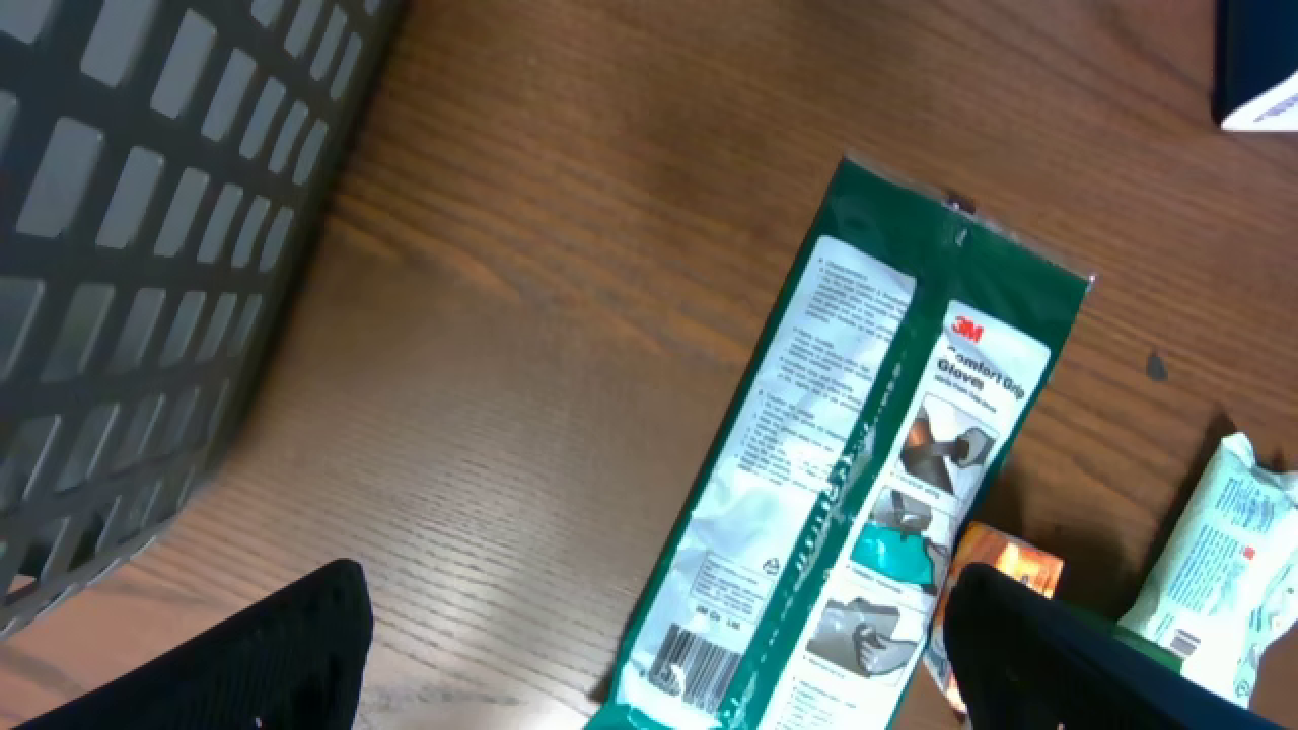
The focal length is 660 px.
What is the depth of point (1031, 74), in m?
0.322
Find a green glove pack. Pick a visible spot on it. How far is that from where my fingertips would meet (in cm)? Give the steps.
Where the fingertips would meet: at (647, 599), depth ≈ 9.5 cm
Green glove pack: at (925, 313), depth ≈ 31.2 cm
Forward = object depth − fingertip depth = 31.2 − 9.5 = 21.7 cm
Right of the fingertips ≈ 13.0 cm
Down from the fingertips ≈ -5.9 cm
Total distance = √(forward² + right² + down²) = √(21.7² + 13.0² + (-5.9)²) = 26.0 cm
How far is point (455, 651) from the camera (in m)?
0.314
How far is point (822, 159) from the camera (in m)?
0.317
